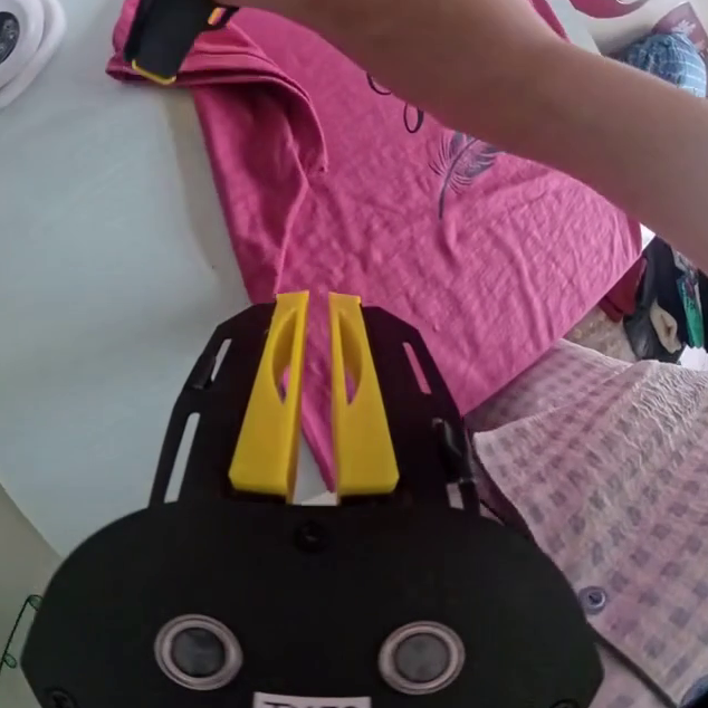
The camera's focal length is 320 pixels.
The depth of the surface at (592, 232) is 33 cm.
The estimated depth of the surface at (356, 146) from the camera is 21 cm.
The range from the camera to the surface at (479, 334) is 29 cm.
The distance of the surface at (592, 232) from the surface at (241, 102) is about 43 cm.
